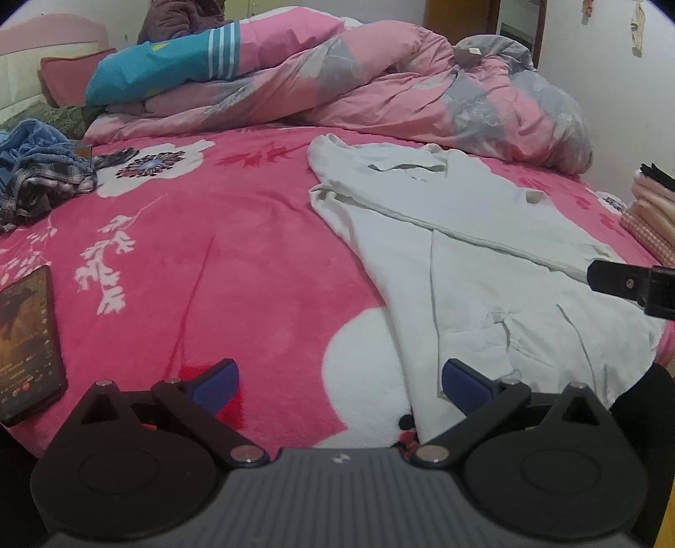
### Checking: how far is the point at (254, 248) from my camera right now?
277 mm.

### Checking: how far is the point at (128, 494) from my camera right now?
39 mm.

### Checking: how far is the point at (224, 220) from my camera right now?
310 mm.

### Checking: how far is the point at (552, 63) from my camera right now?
1321 mm.

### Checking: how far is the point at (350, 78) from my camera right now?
654 mm.

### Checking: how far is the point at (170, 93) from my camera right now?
573 mm.

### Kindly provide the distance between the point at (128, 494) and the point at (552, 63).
Estimated: 2491 mm.

